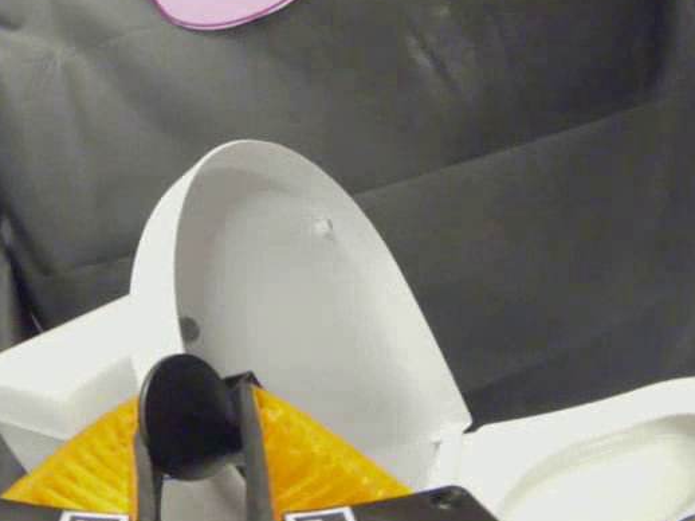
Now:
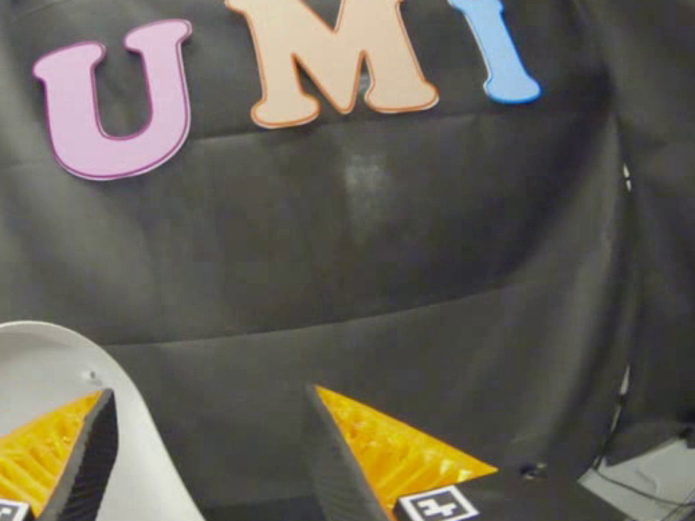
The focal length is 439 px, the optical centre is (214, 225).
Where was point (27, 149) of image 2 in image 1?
[127, 19]
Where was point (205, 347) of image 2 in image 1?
[405, 190]
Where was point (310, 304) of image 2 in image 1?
[499, 126]
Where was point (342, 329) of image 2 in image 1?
[534, 152]
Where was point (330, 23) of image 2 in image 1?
out of view
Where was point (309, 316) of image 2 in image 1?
[501, 140]
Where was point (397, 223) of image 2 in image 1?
[550, 39]
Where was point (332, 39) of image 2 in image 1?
out of view
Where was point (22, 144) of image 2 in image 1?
[118, 16]
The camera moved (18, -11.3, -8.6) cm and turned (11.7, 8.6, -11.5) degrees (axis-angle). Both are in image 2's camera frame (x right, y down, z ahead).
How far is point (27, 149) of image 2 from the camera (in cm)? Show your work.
Match in image 1: (127, 19)
Lens distortion: too large to triangulate
Depth: about 72.5 cm
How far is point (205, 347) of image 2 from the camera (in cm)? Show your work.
Match in image 1: (405, 190)
Lens distortion: too large to triangulate
Depth: about 66.7 cm
